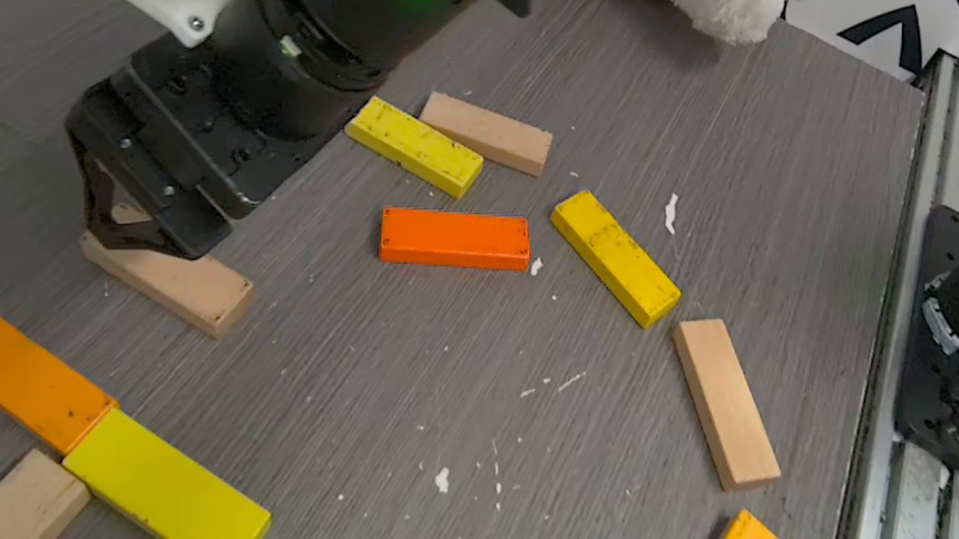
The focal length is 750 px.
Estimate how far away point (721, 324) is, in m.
0.454
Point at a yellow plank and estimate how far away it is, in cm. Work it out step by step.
Position in the image: (643, 288)
Endpoints: (567, 201), (665, 314)
Span in pixels = √((665 − 567)² + (314 − 201)²) = 150 px
Actual span ≈ 9.1 cm
Distance = focal length × actual span / span in pixels = 750 × 9.1 / 150 = 45.5 cm
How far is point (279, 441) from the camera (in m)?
0.367
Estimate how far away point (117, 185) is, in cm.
28.7
